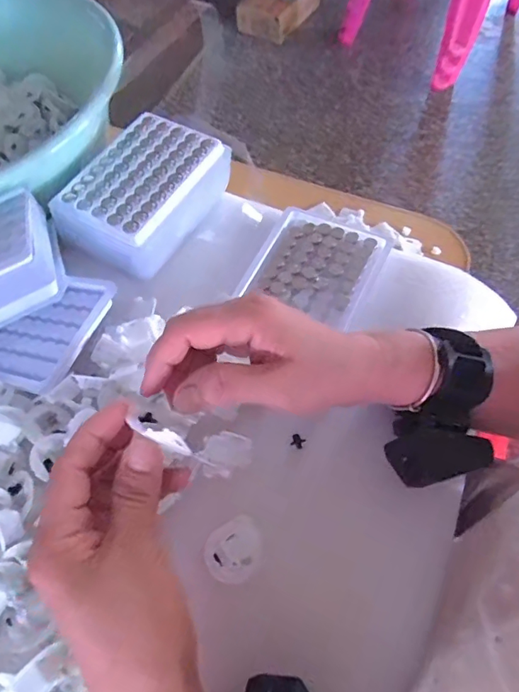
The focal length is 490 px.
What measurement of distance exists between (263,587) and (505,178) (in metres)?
1.453

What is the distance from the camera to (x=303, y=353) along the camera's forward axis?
0.261 meters

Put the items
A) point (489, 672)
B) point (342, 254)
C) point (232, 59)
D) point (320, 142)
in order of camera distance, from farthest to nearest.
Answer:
point (232, 59)
point (320, 142)
point (342, 254)
point (489, 672)

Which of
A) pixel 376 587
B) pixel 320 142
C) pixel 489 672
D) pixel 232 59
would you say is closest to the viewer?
pixel 489 672

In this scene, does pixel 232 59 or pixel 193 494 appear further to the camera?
pixel 232 59

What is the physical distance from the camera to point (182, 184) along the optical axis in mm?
390

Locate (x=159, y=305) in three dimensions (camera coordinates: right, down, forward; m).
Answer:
(-0.080, -0.032, 0.392)

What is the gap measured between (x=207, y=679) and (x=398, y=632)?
113 mm

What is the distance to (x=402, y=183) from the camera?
1.413 meters

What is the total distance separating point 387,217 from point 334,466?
229mm

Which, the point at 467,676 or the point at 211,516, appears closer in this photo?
the point at 467,676

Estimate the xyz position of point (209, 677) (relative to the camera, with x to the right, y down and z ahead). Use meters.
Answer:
(-0.027, 0.176, 0.261)

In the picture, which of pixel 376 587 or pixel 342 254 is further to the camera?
pixel 342 254

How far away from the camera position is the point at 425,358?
292 mm

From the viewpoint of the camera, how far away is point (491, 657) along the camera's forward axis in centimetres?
21.5

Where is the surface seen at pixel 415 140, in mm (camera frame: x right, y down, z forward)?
(474, -623, 1496)

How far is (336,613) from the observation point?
0.967ft

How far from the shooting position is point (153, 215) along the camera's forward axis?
14.82 inches

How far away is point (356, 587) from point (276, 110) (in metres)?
1.534

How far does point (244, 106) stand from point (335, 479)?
148.4 cm

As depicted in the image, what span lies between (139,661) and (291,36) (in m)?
1.948

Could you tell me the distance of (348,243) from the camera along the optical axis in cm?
39.8

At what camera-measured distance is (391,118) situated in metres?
1.544
